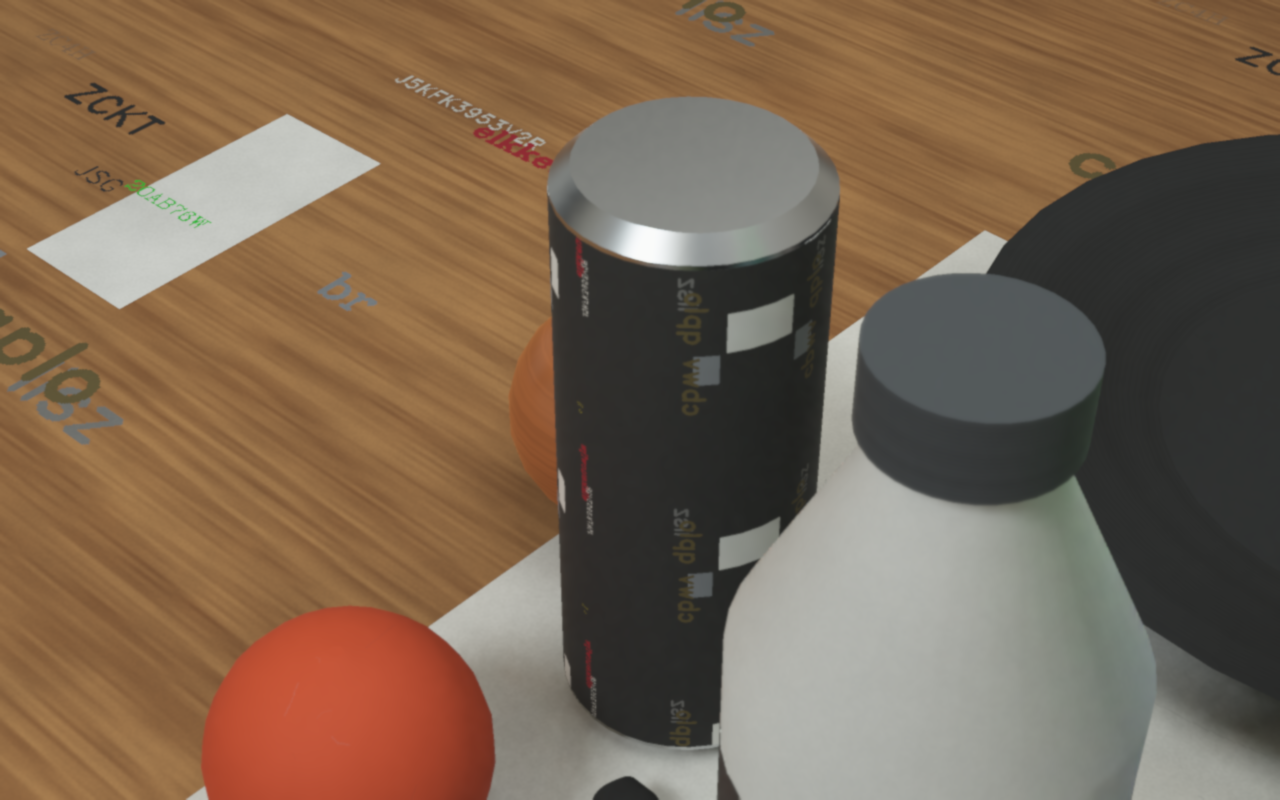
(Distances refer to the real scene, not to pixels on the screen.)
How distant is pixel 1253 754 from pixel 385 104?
34.3cm

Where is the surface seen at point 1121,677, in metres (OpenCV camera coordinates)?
(0.064, 0.037, 0.261)

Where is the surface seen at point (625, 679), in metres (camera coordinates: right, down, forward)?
(-0.003, 0.058, 0.409)

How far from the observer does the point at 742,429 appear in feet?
1.194

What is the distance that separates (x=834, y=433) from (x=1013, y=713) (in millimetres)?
255

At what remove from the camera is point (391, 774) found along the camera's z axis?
0.361m

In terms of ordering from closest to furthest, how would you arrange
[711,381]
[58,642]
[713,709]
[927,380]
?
[927,380], [711,381], [713,709], [58,642]

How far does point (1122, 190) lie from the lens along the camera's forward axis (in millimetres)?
558

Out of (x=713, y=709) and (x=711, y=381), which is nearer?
(x=711, y=381)

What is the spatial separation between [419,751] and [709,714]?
0.073 metres

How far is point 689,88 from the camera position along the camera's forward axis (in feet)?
2.097

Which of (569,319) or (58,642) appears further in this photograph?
(58,642)

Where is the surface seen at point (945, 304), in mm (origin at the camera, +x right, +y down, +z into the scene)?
(38, -12, 249)

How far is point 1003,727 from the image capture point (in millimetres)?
252

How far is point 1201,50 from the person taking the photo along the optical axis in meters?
0.658

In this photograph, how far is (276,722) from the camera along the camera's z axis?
362 mm

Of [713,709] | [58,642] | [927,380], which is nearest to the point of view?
[927,380]

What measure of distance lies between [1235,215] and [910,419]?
35.4 centimetres

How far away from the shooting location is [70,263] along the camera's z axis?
22.23 inches

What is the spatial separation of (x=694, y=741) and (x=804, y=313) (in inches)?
4.26

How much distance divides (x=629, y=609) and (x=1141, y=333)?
0.643 ft

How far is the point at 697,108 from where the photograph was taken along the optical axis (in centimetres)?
37.0
